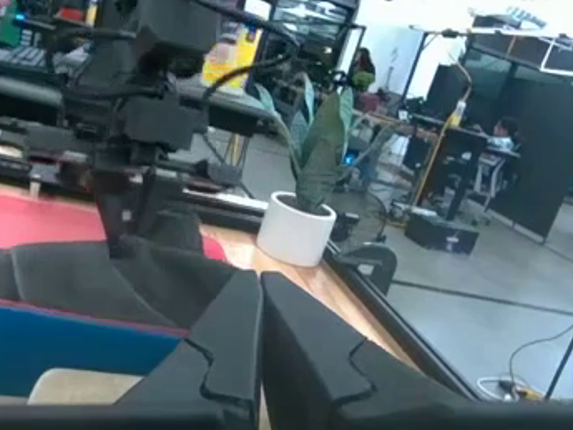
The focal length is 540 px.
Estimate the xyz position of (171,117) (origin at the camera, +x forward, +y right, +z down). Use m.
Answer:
(0.395, -0.087, -0.073)

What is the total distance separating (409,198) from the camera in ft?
13.046

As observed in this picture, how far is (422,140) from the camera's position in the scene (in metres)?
4.359

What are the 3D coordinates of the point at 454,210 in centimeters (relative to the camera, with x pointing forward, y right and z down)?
(393.0, 114.4, -3.8)

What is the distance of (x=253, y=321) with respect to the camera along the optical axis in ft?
0.266

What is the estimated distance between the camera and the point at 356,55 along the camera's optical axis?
4.708 meters

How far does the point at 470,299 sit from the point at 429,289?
0.263 m

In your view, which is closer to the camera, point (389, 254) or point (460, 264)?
point (389, 254)

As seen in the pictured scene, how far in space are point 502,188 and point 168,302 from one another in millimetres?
4572

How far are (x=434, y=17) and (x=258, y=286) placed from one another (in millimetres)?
5074

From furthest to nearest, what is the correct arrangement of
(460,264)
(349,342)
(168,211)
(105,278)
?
1. (460,264)
2. (168,211)
3. (105,278)
4. (349,342)

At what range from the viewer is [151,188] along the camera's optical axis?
0.419 metres

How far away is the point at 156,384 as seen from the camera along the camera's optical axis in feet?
0.200

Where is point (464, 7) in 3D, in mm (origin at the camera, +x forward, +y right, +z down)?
(4648, 1452, -1726)

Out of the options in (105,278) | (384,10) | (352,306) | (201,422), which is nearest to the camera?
(201,422)

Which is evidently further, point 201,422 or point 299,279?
point 299,279

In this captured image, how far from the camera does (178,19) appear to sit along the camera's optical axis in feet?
1.246

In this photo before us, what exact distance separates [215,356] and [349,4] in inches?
200.37

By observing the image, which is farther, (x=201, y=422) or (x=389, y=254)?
(x=389, y=254)

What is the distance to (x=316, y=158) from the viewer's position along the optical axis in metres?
0.697

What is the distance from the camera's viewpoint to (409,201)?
3.961m

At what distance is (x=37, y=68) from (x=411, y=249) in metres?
3.310
